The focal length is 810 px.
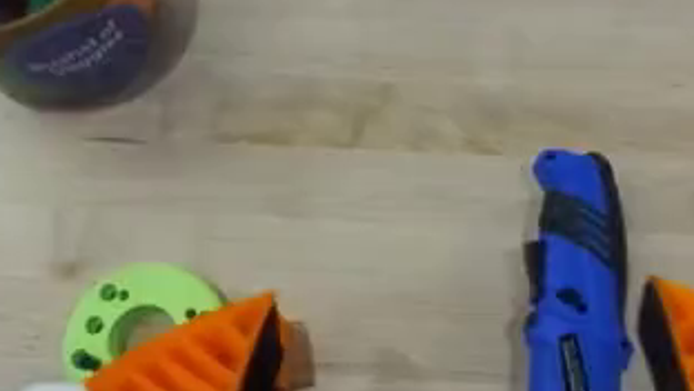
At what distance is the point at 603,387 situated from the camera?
38.5cm

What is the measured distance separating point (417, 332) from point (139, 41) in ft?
0.80

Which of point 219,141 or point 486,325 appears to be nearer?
point 486,325

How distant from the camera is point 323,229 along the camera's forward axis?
1.578ft

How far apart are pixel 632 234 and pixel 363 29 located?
21.3 centimetres

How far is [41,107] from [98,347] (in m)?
0.17

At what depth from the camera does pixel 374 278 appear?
465 mm

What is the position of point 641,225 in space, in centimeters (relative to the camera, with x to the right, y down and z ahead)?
(17.0, 1.7, 45.5)

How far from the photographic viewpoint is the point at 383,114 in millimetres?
505

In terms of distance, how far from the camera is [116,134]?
0.52m

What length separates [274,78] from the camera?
20.67 inches

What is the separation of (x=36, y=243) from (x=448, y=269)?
0.798 ft

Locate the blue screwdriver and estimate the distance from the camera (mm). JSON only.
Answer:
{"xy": [572, 352], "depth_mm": 390}

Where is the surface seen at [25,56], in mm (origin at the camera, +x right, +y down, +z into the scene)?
(-170, -73, 465)

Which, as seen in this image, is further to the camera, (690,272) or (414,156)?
(414,156)

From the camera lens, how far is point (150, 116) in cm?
52.6

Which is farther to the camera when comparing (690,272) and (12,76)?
(12,76)

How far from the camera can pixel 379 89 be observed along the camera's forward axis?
0.51m
